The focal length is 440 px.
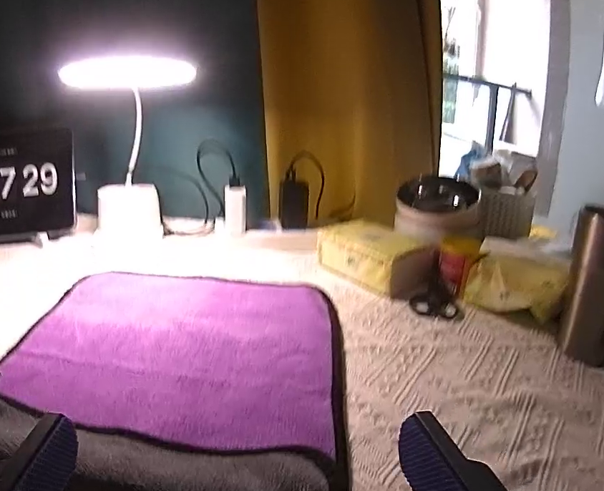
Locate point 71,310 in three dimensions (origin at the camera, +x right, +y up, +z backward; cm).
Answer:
(-23.7, -6.5, -40.6)

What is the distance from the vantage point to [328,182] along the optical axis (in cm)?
66.7

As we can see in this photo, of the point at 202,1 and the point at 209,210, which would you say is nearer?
the point at 202,1

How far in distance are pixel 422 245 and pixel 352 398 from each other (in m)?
0.253

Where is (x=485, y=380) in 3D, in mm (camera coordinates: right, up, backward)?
(167, -115, -357)

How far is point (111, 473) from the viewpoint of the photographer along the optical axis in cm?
21.2

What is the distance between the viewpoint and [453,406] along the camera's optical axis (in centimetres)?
32.3

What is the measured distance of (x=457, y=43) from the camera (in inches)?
87.54

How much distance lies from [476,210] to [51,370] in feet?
1.694

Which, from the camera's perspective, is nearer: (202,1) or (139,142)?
(202,1)

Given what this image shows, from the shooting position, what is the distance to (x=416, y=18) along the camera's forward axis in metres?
0.558

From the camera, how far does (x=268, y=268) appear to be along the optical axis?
0.557 m

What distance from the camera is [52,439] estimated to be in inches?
3.25

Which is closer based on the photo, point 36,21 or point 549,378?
point 549,378

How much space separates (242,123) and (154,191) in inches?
6.48

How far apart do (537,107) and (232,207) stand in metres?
2.164

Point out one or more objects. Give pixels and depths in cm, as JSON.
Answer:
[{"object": "yellow tissue pack", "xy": [376, 253], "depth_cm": 50.0}, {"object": "metal tumbler", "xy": [602, 285], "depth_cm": 35.6}]

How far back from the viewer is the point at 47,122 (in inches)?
23.93
